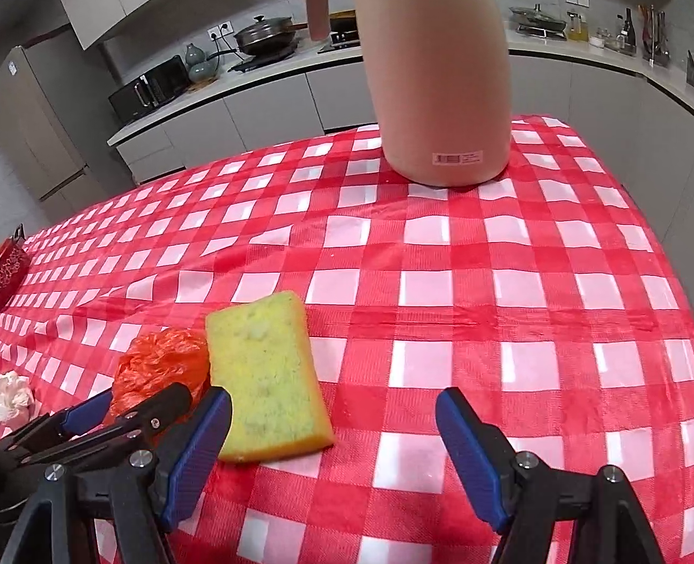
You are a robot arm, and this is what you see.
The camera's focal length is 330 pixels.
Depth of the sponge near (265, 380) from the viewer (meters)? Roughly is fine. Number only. 0.17
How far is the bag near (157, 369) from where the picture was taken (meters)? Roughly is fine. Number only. 0.17
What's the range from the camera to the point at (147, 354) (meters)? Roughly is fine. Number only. 0.17
